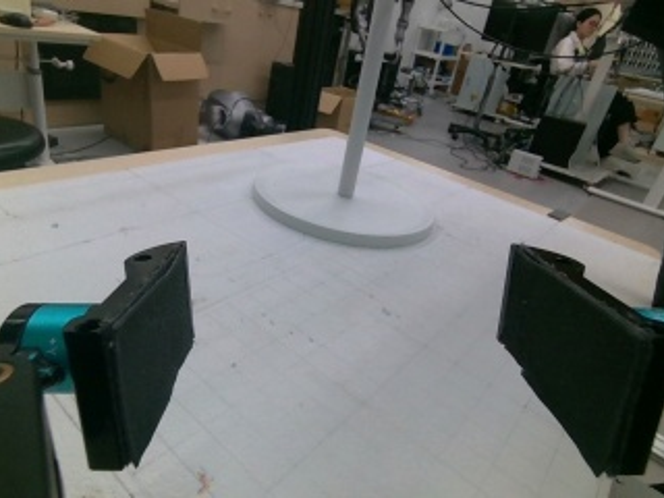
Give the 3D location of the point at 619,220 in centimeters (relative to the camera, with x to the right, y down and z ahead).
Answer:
(171.5, -16.8, 279.4)

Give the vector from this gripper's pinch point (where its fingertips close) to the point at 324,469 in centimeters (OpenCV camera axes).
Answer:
(-0.6, 10.1, 10.7)

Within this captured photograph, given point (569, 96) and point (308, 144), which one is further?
point (569, 96)

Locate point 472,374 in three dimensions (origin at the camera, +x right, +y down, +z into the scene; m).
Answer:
(0.093, 0.084, 0.307)

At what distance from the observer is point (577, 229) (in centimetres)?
60.4

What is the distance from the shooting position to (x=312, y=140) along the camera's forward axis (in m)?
0.763

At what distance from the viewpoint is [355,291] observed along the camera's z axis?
0.369 meters

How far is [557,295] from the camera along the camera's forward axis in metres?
0.087

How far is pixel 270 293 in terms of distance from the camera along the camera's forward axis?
1.122ft

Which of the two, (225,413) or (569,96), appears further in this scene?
(569,96)

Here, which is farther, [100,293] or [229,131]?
[229,131]

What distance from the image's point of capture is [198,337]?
0.936ft

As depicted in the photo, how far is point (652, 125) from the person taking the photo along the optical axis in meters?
3.998

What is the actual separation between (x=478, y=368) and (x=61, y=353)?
29.0cm

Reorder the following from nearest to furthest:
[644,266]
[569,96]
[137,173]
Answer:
[137,173] < [644,266] < [569,96]

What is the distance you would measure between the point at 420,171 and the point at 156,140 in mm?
1834

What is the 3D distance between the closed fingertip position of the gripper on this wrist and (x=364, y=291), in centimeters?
26.0

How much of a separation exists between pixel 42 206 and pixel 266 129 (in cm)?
221.0

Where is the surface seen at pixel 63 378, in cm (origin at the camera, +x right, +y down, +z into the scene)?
(-4.4, 2.1, 7.1)

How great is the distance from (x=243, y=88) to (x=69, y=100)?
44.99 inches

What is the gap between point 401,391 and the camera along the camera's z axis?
0.279 metres

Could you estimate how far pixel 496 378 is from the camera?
1.012ft

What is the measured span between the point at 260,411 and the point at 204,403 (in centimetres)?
3.1

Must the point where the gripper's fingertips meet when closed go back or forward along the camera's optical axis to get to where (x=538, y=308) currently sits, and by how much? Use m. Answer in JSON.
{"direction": "back", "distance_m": 0.021}

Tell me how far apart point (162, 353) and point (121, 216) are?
1.185ft

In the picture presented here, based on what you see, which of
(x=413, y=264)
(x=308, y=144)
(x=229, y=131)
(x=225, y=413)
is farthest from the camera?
(x=229, y=131)

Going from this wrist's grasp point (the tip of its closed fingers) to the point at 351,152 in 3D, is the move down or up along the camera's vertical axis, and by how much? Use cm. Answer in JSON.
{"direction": "up", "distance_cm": 11.3}
